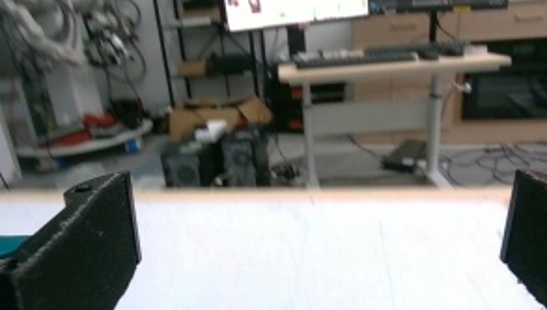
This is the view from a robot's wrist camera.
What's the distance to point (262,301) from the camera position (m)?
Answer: around 0.31 meters
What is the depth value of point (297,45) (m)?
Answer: around 1.91 meters
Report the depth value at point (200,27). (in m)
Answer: around 3.60 meters
